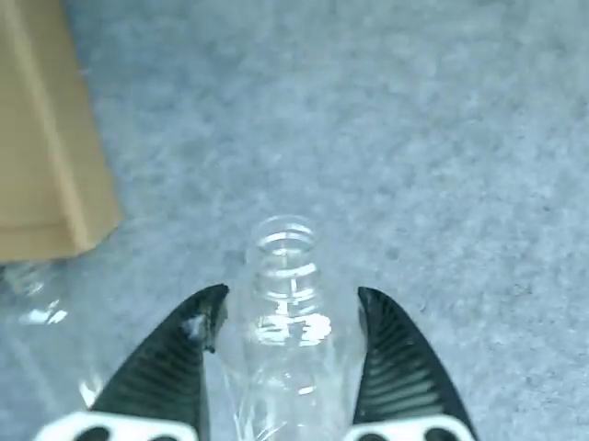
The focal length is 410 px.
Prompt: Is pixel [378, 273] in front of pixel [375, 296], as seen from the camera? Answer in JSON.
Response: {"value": false}

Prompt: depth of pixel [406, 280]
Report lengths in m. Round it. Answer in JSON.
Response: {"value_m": 0.22}

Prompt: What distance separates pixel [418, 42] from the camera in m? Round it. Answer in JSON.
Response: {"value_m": 0.19}

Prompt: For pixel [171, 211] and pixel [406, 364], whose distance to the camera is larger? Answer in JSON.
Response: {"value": "pixel [171, 211]"}

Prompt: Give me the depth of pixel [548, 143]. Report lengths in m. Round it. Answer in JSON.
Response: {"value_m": 0.20}

